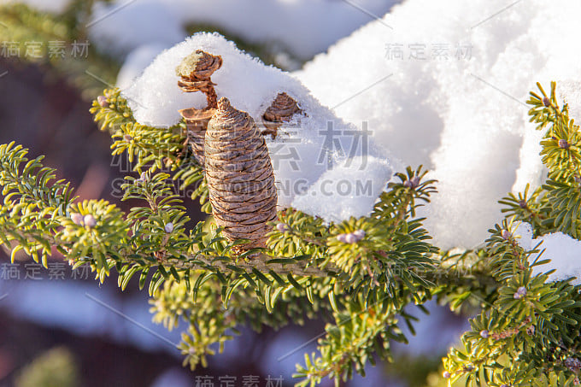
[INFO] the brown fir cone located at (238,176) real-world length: 2.3 in.
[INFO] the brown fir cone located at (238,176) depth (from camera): 9.5 in.
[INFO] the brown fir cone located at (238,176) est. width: 1.0 in.
